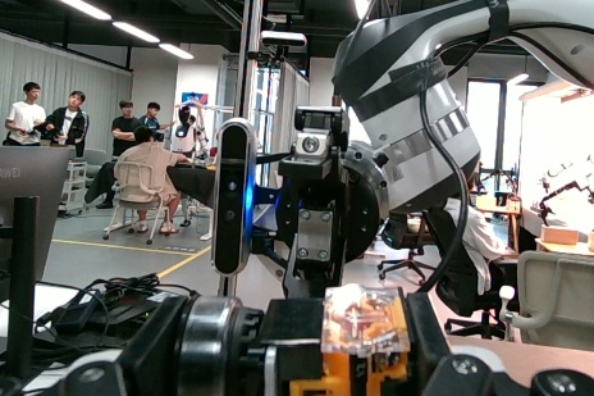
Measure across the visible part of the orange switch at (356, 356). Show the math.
Real size ~ 2.5 cm
Edges: (321, 342), (406, 377)
Size in pixels = sqrt((406 - 321)**2 + (377 - 342)**2) = 92 px
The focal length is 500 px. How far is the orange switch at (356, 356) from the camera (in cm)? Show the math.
Distance = focal length * real size / size in pixels = 500 * 2.5 / 92 = 13.6 cm
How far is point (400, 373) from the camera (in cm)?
12.9
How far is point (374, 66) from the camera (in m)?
0.421
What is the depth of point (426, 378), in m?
0.119
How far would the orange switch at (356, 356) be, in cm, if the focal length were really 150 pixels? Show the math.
Distance = focal length * real size / size in pixels = 150 * 2.5 / 92 = 4.1 cm
